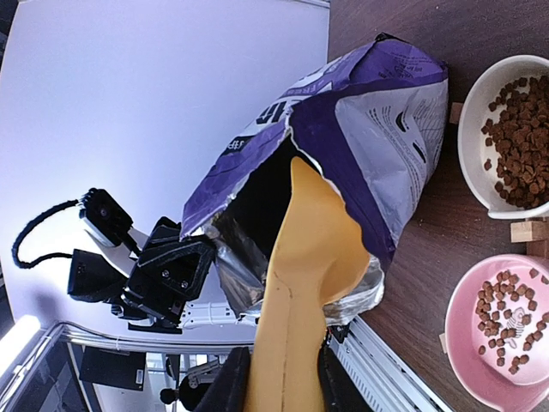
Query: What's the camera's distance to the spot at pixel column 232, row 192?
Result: About 17.6 centimetres.
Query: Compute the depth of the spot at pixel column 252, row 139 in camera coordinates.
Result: About 20.2 centimetres.
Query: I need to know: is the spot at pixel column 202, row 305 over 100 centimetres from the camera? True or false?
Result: False.
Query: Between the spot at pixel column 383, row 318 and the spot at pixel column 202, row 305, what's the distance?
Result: About 35.7 centimetres.
